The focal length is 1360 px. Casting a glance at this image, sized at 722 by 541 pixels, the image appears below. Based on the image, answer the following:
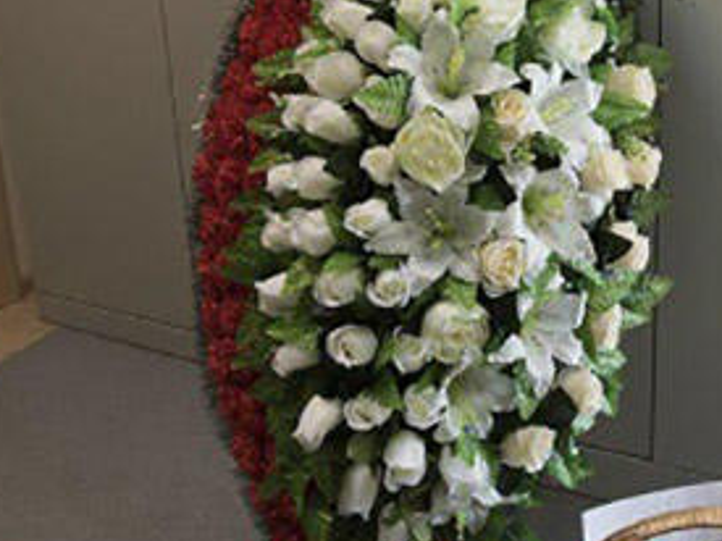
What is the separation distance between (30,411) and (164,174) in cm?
65

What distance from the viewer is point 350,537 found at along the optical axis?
2.17 meters

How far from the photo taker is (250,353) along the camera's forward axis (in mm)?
2136

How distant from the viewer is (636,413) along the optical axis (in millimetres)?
2787

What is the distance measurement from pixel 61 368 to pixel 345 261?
178 cm

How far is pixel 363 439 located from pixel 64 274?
1.86 metres

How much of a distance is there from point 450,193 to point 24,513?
145cm

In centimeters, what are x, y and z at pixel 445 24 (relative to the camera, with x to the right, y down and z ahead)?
(12, -35, 193)

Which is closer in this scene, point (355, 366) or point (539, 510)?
point (355, 366)

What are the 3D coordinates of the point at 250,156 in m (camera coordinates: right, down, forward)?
(-0.17, -0.18, 2.19)

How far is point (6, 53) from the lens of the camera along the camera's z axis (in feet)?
11.6

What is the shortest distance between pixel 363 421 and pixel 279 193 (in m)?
0.36

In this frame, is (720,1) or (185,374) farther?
(185,374)

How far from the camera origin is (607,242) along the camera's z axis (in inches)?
85.1

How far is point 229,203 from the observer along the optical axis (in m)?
2.19

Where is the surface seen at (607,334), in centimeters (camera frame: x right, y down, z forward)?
(39, 10, 213)

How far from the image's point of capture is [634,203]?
2.24m

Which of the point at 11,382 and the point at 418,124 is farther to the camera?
the point at 11,382

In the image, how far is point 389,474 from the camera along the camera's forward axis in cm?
202

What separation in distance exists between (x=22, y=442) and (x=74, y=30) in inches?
39.1

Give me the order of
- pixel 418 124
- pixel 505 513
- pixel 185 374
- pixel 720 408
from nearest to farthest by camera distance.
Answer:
pixel 418 124
pixel 505 513
pixel 720 408
pixel 185 374

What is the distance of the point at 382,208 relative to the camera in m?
1.92

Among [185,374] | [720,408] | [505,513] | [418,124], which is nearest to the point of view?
[418,124]
